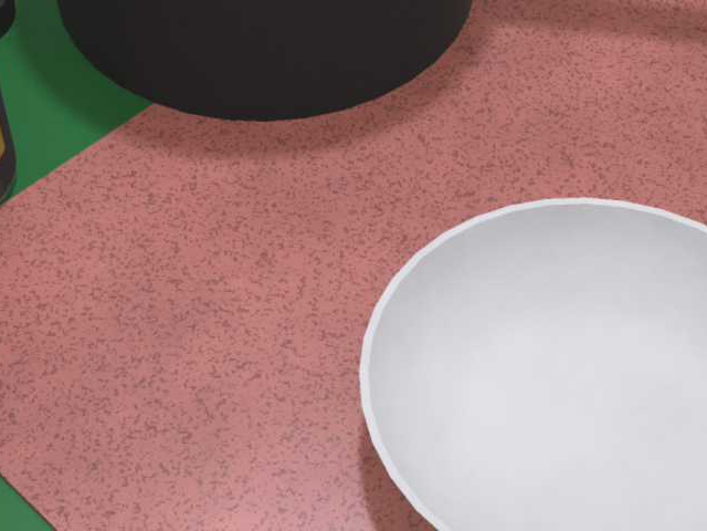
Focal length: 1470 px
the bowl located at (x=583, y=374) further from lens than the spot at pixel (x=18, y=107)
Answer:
No.
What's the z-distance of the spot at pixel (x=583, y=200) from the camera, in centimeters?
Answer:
Approximately 54.8 centimeters.
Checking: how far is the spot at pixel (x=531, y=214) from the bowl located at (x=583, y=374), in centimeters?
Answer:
Approximately 6.2 centimeters.
